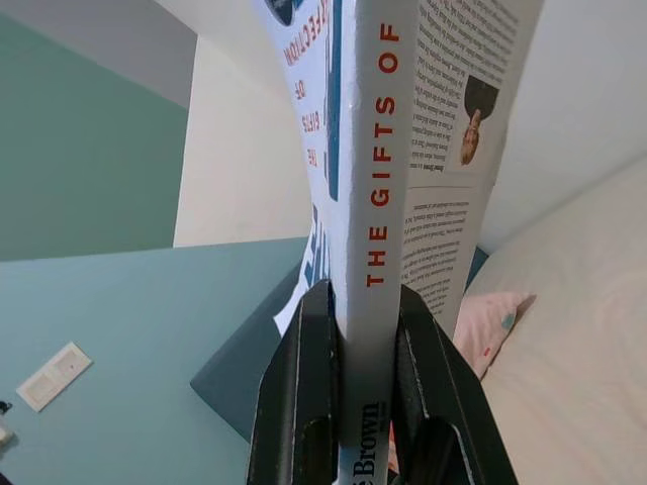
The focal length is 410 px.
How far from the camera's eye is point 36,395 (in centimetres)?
105.0

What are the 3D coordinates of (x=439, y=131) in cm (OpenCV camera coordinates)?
(3.7, -3.4, 13.1)

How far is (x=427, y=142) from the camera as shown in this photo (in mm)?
128

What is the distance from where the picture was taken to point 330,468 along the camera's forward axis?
0.214 feet

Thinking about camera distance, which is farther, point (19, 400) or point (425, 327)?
point (19, 400)

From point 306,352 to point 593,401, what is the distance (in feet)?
1.93

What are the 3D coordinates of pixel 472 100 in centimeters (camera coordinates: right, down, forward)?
(5.0, -4.6, 13.7)

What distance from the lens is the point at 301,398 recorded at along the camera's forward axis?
0.06 m

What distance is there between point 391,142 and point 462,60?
0.256 feet

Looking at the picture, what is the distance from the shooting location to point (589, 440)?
1.554 feet

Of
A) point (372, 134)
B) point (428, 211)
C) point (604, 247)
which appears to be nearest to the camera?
point (372, 134)

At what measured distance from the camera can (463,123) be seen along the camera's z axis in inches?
5.45

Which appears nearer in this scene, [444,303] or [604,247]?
[444,303]

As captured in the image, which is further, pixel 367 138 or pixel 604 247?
pixel 604 247

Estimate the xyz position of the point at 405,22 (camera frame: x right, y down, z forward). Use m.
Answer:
(0.013, -0.033, 0.063)

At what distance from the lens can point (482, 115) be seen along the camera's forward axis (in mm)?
144

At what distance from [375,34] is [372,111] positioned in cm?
1.1

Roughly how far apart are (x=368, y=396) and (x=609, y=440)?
516mm

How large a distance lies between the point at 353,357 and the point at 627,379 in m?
0.56

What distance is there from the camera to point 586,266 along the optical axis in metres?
0.80

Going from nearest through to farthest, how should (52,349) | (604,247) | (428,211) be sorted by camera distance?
(428,211)
(604,247)
(52,349)

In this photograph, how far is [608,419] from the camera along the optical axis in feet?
1.54
